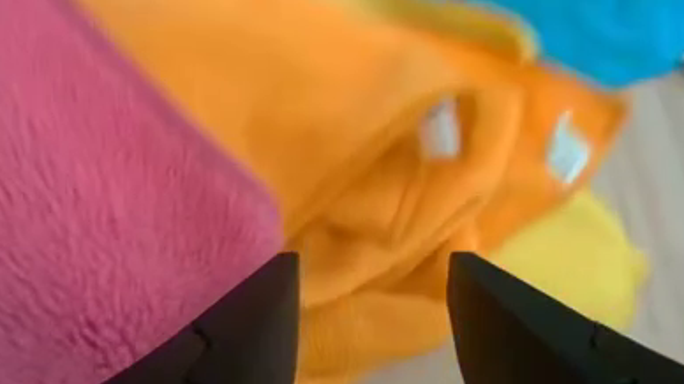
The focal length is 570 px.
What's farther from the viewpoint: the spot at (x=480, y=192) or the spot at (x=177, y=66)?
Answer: My answer is the spot at (x=480, y=192).
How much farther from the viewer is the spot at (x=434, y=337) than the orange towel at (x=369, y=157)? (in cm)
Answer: The spot at (x=434, y=337) is farther by 3.0 centimetres.
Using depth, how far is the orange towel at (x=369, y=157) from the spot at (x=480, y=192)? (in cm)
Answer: My estimate is 5.1 centimetres.
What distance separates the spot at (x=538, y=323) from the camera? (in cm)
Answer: Close to 7.6 centimetres.
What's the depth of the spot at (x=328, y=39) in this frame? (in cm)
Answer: It's roughly 18.9 centimetres from the lens.
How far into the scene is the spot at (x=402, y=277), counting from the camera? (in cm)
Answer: The spot at (x=402, y=277) sits about 20.5 centimetres away.
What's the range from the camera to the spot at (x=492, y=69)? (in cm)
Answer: Approximately 23.0 centimetres.
